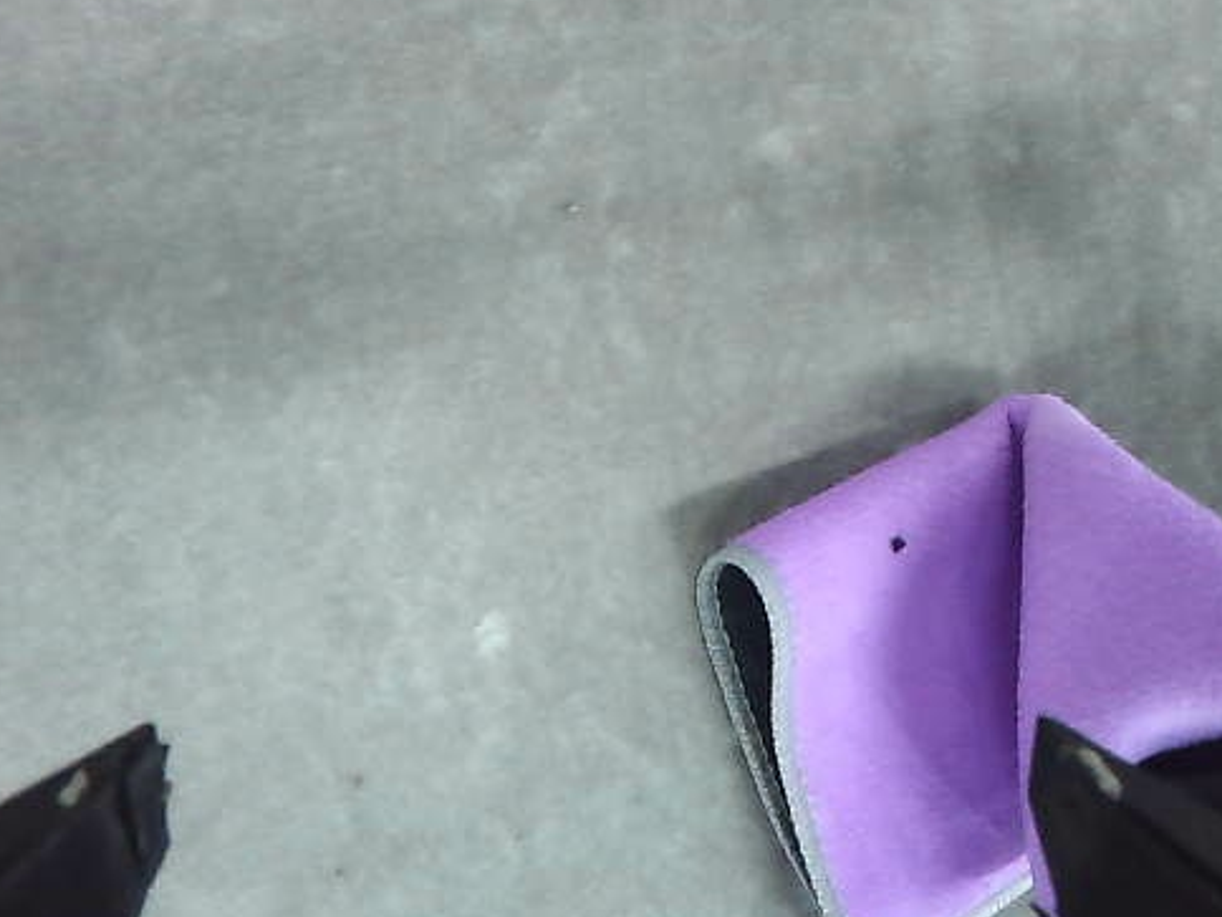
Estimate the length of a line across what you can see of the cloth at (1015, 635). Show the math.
Physical span ≈ 12.5 cm
Opposite edges: (773, 817), (1194, 502)
Apparent span = √((1194 - 773)² + (817 - 502)²) = 526 px
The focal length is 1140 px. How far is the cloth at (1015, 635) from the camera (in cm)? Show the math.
Distance = focal length · physical span / apparent span = 1140 · 12.5 / 526 = 27.1 cm
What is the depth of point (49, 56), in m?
0.236
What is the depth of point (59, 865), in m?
0.095
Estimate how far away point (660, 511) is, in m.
0.286
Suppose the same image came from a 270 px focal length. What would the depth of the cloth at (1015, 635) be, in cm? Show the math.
Distance = focal length · physical span / apparent span = 270 · 12.5 / 526 = 6.4 cm
